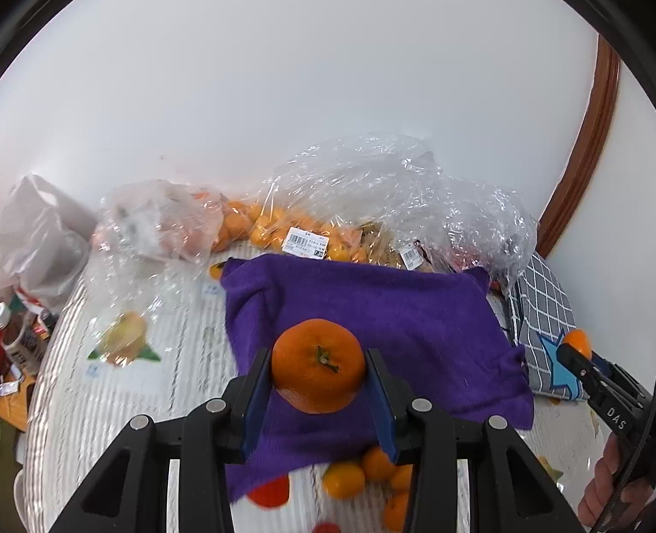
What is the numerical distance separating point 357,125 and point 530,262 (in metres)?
0.423

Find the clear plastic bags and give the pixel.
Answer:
[391, 197]

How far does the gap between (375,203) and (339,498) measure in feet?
1.250

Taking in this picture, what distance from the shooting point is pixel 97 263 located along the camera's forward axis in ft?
0.774

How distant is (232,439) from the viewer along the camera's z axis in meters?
0.060

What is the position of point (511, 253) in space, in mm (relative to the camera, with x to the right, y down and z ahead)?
(305, -27, 361)

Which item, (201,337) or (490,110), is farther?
(490,110)

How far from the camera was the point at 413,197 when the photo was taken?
397 millimetres

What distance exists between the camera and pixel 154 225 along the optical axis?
256mm

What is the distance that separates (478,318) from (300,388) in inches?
13.44

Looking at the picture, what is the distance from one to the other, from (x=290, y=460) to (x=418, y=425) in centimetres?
14.6

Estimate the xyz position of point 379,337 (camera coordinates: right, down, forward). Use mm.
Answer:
(60, 81, 294)

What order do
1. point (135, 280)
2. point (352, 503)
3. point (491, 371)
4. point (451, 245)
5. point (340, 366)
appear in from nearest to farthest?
point (340, 366) < point (352, 503) < point (135, 280) < point (491, 371) < point (451, 245)

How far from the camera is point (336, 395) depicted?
0.318 feet

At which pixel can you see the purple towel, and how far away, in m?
(365, 330), 0.298 m

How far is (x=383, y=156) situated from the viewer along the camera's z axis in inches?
15.08

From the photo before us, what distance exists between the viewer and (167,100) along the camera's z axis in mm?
282

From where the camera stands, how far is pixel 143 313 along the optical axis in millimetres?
235

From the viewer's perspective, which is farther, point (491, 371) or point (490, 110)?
point (490, 110)
